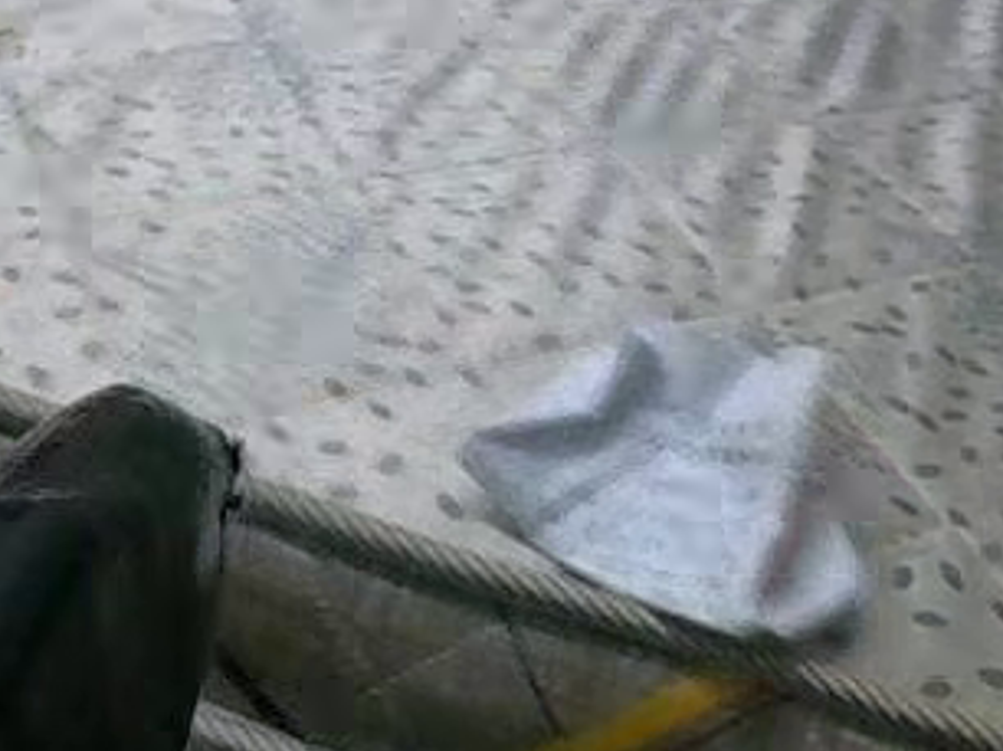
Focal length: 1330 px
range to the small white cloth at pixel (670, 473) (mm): 358
